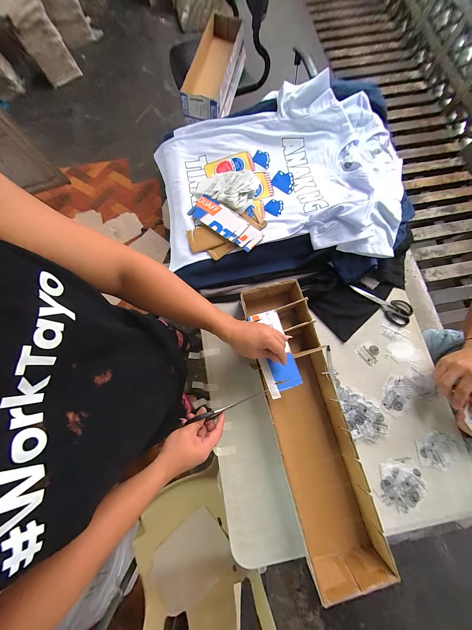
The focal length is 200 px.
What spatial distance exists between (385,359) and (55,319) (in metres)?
0.685

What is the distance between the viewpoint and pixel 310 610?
3.512 ft

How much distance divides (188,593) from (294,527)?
61.6 centimetres

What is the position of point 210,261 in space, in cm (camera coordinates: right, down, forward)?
(-7.2, -14.8, 56.6)

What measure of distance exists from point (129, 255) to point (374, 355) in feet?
2.042

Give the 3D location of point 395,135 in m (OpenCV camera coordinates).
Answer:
(1.385, -1.564, 1.763)

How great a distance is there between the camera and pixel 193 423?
39.2 cm

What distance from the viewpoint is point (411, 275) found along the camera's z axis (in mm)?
1480

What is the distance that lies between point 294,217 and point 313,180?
164mm

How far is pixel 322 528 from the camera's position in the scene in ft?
1.506

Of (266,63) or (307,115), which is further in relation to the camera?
(266,63)

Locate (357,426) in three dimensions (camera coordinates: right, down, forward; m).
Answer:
(0.299, 0.275, 0.500)

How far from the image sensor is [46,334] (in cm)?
18.2

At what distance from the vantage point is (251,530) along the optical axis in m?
0.457

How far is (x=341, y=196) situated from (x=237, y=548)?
898 mm

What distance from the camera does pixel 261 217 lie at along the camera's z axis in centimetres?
59.6

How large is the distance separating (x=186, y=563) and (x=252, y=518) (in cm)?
52.8

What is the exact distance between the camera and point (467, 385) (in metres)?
0.425

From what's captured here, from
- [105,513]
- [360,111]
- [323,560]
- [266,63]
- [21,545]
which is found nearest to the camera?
[21,545]

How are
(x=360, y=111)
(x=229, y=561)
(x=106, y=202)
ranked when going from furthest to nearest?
1. (x=106, y=202)
2. (x=229, y=561)
3. (x=360, y=111)

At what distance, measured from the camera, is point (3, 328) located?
0.495ft

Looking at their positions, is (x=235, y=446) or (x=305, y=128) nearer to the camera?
(x=235, y=446)
